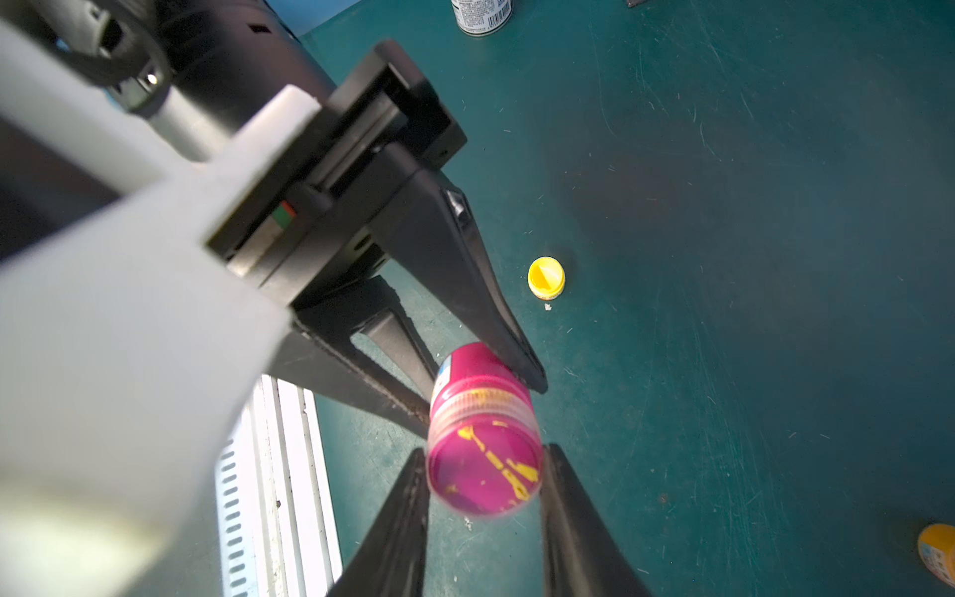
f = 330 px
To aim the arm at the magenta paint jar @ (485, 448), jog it 0.0 inches right and 0.5 inches up.
